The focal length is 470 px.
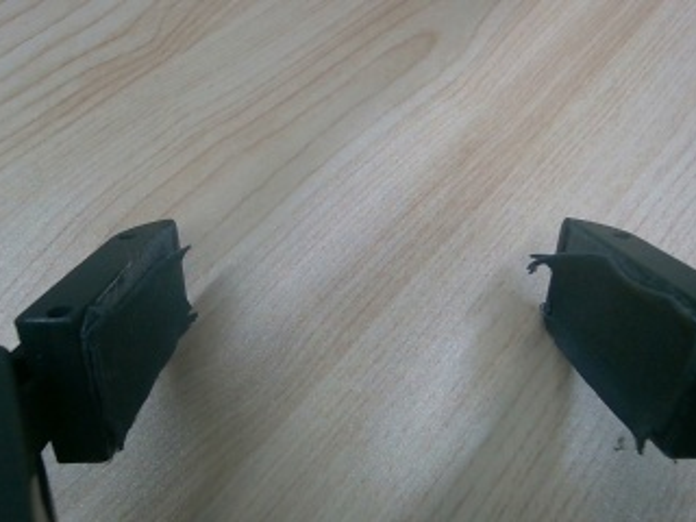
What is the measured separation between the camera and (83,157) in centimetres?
12.6

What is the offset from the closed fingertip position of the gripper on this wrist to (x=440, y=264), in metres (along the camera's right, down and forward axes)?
(0.016, -0.001, 0.006)

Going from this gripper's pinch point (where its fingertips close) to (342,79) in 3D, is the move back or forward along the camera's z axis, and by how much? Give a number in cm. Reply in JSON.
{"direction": "forward", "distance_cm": 2.9}

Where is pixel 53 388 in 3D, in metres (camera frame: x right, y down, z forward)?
(-0.041, 0.018, 0.064)

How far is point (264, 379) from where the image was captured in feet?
0.343

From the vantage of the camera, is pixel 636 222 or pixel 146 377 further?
pixel 636 222

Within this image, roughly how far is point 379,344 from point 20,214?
9.7cm

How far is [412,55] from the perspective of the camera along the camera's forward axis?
14.5 cm

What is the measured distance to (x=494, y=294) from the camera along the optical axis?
115mm

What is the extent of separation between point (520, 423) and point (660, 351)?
0.131 feet

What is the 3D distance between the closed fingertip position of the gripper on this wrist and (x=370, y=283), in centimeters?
0.5

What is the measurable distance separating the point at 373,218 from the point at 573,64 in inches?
3.31

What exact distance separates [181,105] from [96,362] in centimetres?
9.3

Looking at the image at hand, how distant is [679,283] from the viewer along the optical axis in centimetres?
7.0

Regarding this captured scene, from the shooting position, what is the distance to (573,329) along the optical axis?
9.0 cm

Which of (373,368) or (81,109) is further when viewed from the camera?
(81,109)

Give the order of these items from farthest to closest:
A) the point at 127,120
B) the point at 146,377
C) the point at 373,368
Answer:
the point at 127,120, the point at 373,368, the point at 146,377

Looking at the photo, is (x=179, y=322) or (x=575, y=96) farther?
(x=575, y=96)

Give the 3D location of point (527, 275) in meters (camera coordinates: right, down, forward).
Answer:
(0.044, 0.004, 0.117)

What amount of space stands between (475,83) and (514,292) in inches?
2.60

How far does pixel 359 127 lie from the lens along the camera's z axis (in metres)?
0.134

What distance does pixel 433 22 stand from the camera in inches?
5.95

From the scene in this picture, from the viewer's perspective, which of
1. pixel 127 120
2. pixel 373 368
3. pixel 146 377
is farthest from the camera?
pixel 127 120

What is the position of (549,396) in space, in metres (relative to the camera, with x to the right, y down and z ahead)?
(0.045, 0.030, 0.106)

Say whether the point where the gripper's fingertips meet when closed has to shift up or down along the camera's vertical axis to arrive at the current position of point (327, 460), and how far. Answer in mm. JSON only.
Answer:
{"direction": "down", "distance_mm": 40}

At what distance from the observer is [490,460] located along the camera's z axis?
100mm

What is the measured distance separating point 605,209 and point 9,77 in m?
0.174
